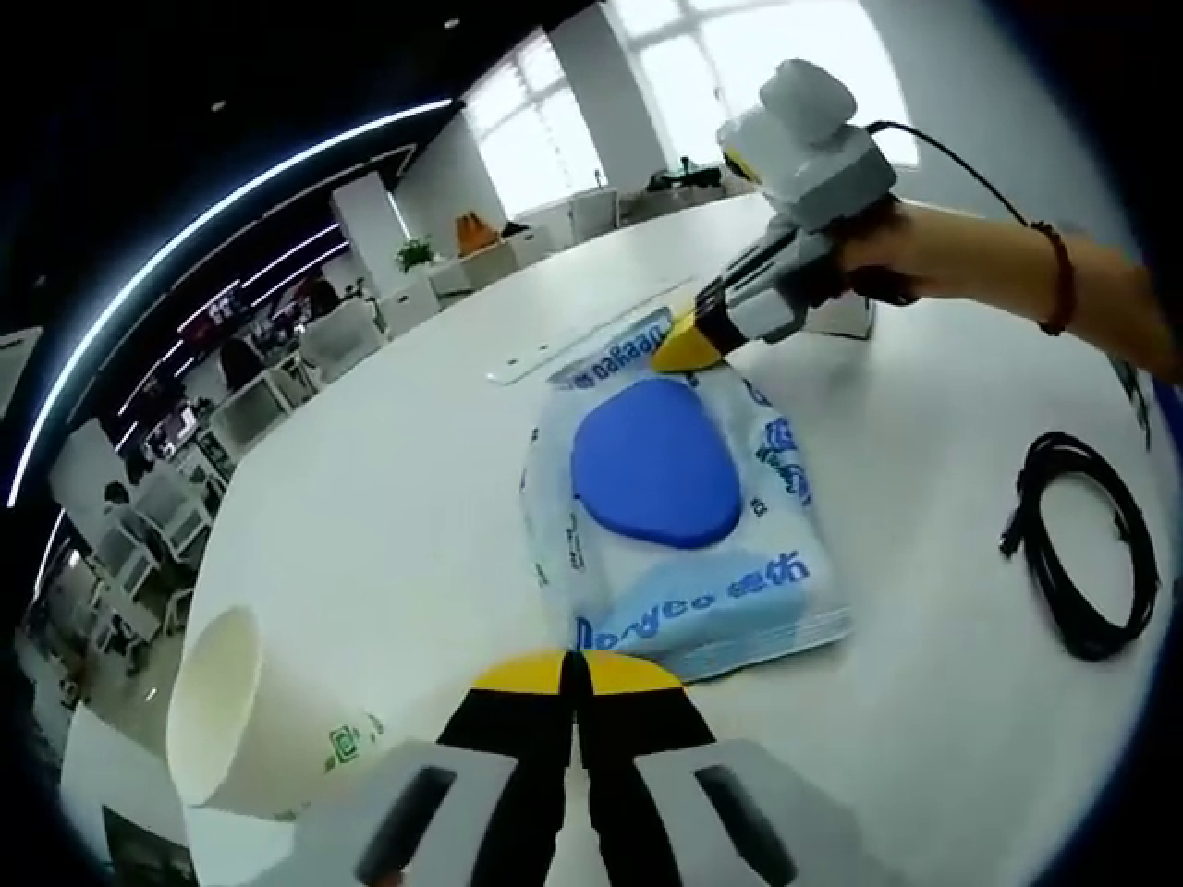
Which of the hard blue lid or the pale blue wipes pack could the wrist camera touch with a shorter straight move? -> the pale blue wipes pack
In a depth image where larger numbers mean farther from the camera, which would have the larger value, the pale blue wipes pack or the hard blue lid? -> the hard blue lid
